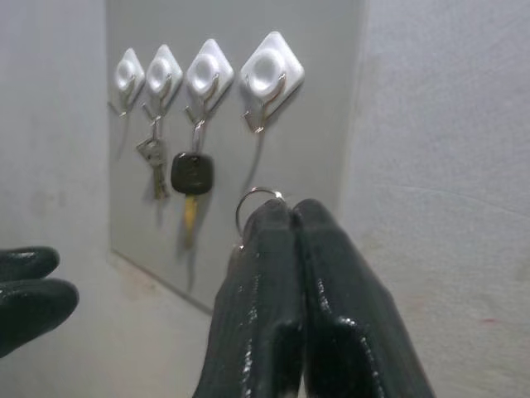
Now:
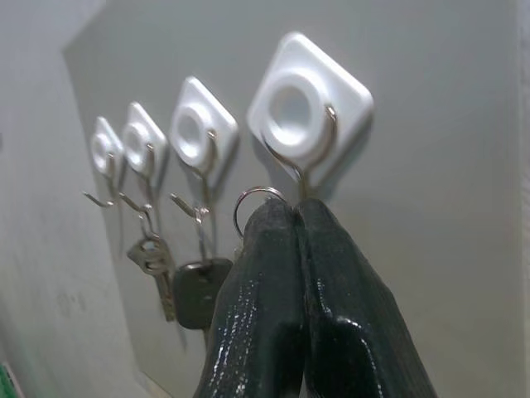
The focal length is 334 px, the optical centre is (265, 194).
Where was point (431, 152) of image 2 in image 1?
[322, 104]
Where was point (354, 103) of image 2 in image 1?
[295, 74]
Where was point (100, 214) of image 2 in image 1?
[107, 123]
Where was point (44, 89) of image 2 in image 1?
[72, 13]
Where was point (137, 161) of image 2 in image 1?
[157, 86]
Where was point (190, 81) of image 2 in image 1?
[209, 41]
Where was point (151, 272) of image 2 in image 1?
[151, 162]
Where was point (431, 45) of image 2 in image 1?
[331, 55]
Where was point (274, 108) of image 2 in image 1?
[256, 68]
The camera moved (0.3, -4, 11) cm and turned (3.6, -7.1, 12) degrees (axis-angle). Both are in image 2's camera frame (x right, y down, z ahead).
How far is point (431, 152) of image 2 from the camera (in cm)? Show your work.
In image 1: (322, 104)
Lens distortion: small
Without the rotation = (322, 104) rotated by (-3.6, 7.1, -12) degrees = (346, 110)
Shift in x = 346 - 431 = -85 px
Pixels from centre = 346 - 265 = 81 px
Depth = (focal length × move right - pixels from centre × move ahead) / shift = (334 × 0.3 - 81 × 11) / (-85) = (100.2 - 891) / (-85) = -790.8 / (-85) = 9.3 cm
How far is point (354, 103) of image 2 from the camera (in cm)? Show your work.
In image 1: (295, 74)
Lens distortion: small
Without the rotation = (295, 74) rotated by (-3.6, 7.1, -12) degrees = (313, 88)
Shift in x = 313 - 354 = -41 px
Pixels from centre = 313 - 265 = 48 px
Depth = (focal length × move right - pixels from centre × move ahead) / shift = (334 × 0.3 - 48 × 11) / (-41) = (100.2 - 528) / (-41) = -427.8 / (-41) = 10.4 cm
